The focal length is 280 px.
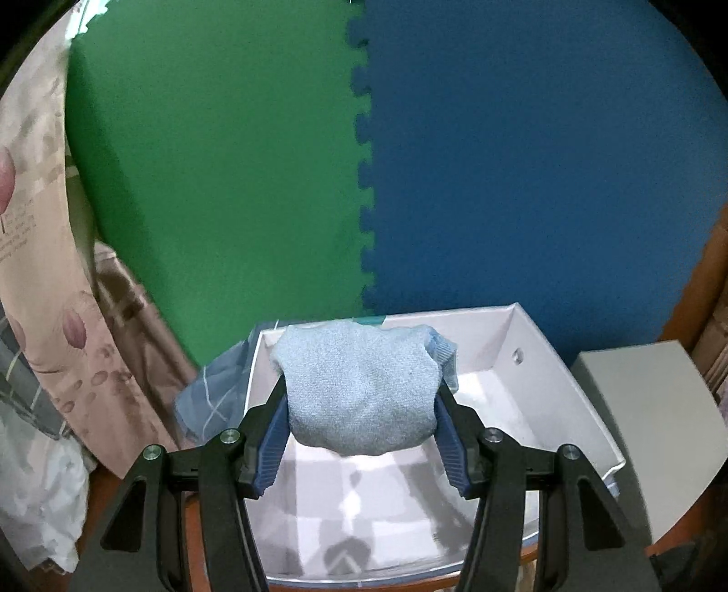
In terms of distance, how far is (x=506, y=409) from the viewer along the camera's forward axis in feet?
1.000

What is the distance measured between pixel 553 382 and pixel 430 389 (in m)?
0.219

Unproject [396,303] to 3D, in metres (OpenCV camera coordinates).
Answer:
(0.064, -0.012, 0.514)

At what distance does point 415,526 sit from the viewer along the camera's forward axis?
20.7 centimetres

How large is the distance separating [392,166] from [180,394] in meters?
0.592

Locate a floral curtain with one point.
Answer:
[41, 273]

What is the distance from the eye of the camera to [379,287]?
50.0 centimetres

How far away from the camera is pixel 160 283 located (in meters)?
0.507

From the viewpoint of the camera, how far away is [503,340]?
32.5cm

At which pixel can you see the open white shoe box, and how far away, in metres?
(587, 410), 0.176 metres

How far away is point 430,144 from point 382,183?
94mm

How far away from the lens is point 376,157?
0.363 m

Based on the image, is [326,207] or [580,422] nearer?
[580,422]

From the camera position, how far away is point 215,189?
1.306ft

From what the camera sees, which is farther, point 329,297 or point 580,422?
point 329,297

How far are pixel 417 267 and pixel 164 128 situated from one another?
0.517 meters

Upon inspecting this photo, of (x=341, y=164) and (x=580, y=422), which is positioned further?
(x=341, y=164)

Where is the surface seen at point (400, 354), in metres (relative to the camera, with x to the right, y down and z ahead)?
(0.015, 0.017, 0.107)

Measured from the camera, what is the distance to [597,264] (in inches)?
16.66
